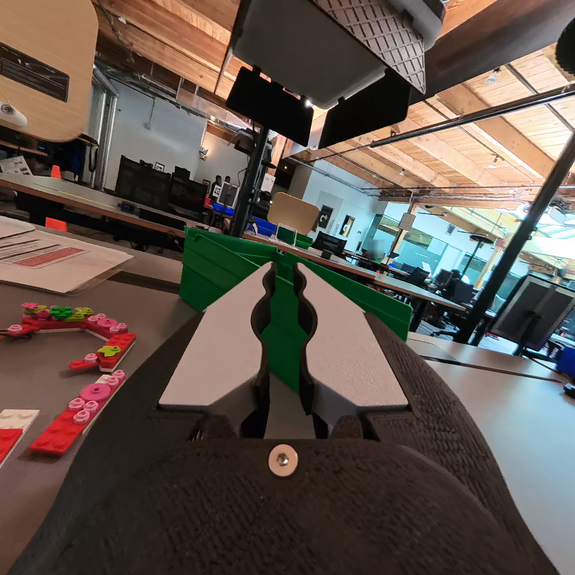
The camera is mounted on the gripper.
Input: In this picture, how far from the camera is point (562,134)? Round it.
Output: approx. 363 cm
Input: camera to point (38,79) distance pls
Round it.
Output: approx. 35 cm
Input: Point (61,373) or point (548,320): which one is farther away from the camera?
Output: point (548,320)
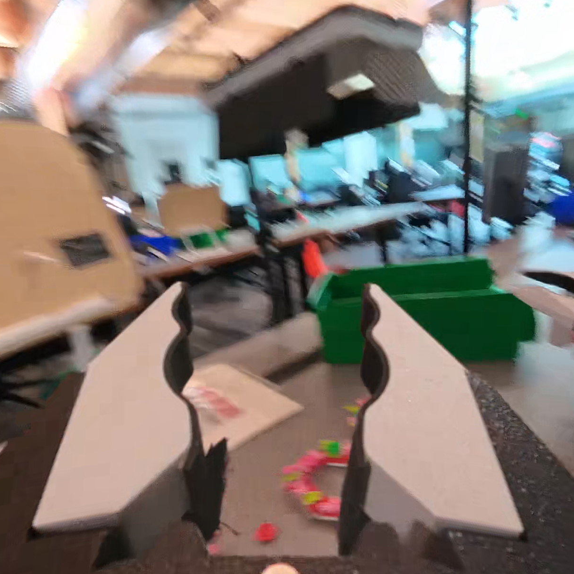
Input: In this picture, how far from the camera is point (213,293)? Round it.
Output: approx. 442 cm
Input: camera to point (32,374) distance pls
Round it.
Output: approx. 234 cm
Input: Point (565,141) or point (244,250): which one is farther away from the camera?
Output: point (565,141)
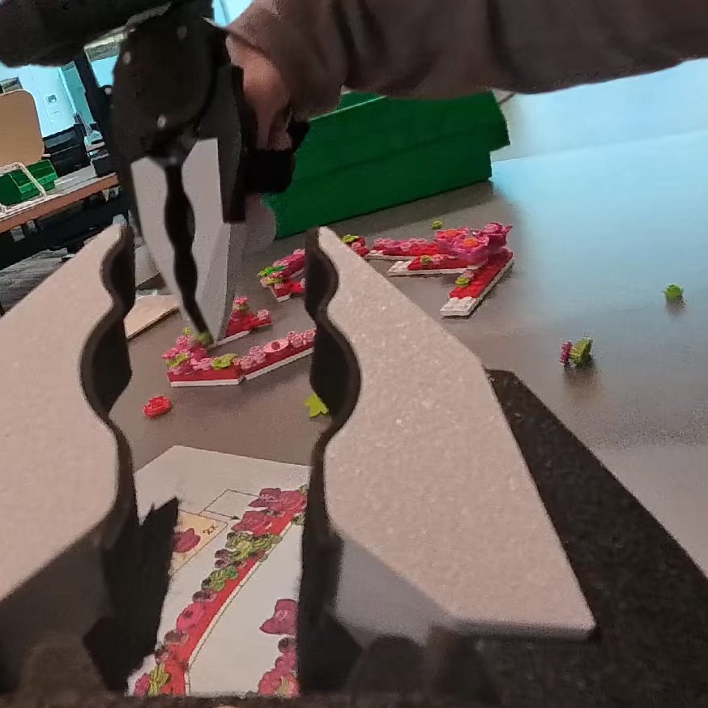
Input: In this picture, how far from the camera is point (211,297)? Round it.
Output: approx. 32 cm
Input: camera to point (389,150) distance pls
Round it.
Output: approx. 61 cm
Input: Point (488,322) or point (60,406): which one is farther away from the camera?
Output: point (488,322)
